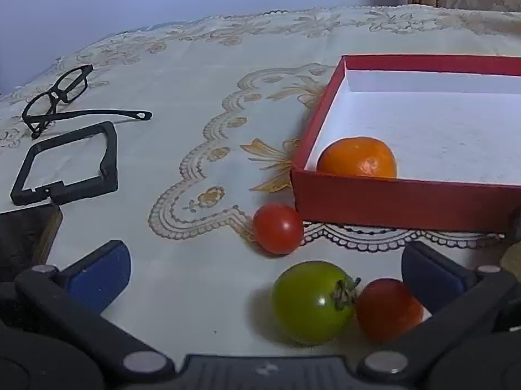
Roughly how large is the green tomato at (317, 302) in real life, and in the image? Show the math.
Actual span: about 3.2 cm
Edge pixels: (270, 299), (354, 306)
Apparent span = sqrt((354 - 270)^2 + (306 - 299)^2) = 84 px
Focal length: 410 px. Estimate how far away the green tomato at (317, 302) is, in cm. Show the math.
Distance = focal length * actual span / apparent span = 410 * 3.2 / 84 = 15.6 cm
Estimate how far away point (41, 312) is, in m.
0.074
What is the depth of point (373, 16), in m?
0.627
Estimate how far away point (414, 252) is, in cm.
12.6
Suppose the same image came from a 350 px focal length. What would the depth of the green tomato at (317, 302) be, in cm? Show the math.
Distance = focal length * actual span / apparent span = 350 * 3.2 / 84 = 13.3 cm
